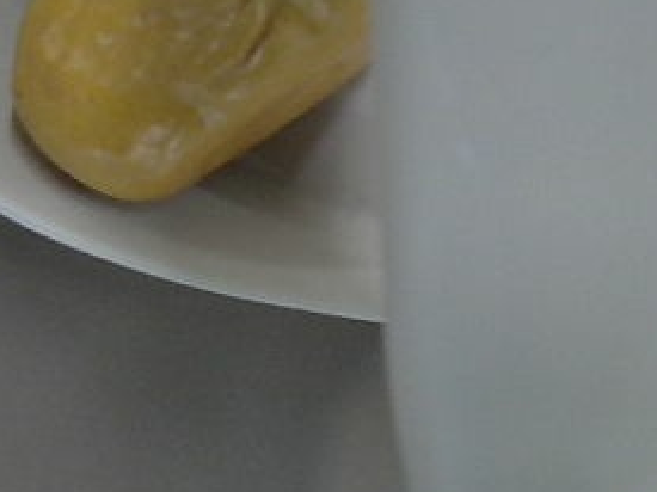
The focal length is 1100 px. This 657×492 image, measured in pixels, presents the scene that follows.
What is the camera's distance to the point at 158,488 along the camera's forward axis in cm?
30.8

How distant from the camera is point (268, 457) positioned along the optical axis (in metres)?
0.299

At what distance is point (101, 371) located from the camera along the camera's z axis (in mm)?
302

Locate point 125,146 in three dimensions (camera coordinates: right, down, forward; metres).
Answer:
(-0.037, -0.018, 0.208)

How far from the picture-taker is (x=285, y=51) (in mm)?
203

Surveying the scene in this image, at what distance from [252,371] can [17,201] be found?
0.095 m

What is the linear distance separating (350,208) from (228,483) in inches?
3.45

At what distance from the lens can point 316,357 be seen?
0.948ft

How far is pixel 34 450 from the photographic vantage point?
0.312m

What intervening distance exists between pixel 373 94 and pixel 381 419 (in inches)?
3.39

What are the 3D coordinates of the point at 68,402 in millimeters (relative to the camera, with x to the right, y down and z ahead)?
(-69, 42, 306)

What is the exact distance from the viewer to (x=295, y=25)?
20.1 cm

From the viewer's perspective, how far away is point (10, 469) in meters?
0.315

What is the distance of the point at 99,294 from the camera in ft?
0.972

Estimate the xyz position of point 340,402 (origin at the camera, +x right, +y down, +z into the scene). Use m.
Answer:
(0.003, 0.041, 0.291)
